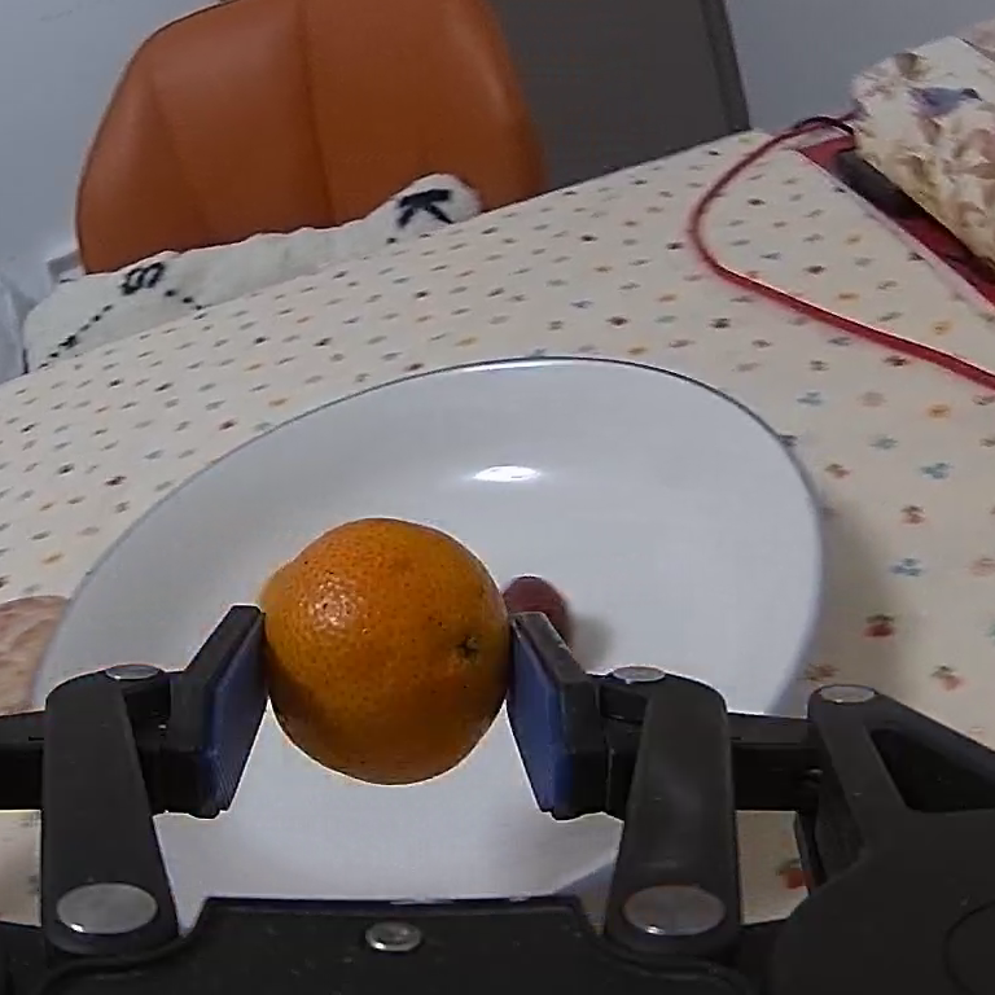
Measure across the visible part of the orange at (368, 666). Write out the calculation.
Real size ≈ 3.6 cm
Opposite edges: (300, 748), (467, 549)
Apparent size = sqrt((467 - 300)^2 + (748 - 549)^2) = 260 px
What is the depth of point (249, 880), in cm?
20.2
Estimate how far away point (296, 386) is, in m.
0.44
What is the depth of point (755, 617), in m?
0.21
